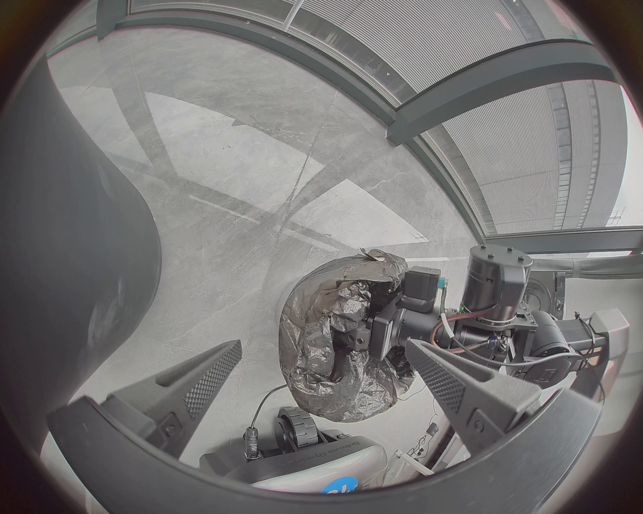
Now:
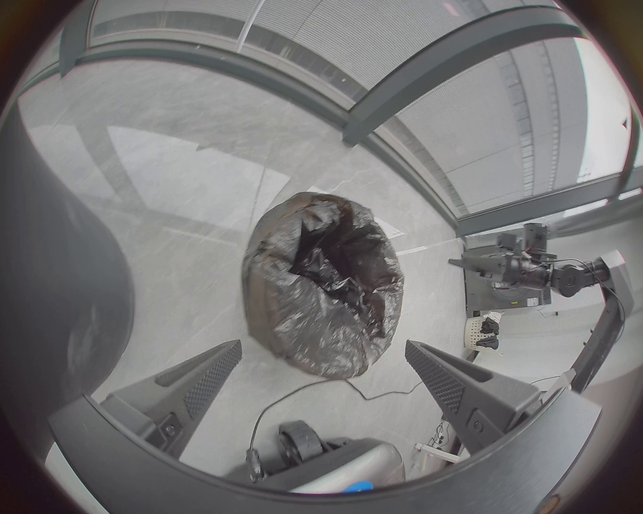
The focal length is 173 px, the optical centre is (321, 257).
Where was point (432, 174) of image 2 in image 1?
[468, 186]
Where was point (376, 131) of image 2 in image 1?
[421, 134]
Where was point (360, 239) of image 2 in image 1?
moved
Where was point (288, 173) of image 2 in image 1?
[330, 164]
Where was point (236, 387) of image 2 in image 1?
[247, 367]
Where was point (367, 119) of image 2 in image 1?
[415, 122]
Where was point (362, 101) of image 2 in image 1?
[411, 103]
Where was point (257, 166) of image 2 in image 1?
[301, 153]
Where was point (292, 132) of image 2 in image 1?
[339, 122]
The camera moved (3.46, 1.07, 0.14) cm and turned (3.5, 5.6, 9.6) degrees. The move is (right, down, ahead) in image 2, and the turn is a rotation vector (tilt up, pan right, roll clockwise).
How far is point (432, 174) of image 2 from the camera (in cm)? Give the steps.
Same point in image 1: (468, 186)
Lens distortion: too large to triangulate
Estimated depth ~ 99.8 cm
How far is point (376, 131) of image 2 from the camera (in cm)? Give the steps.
Same point in image 1: (421, 134)
Lens distortion: too large to triangulate
Estimated depth ~ 77.3 cm
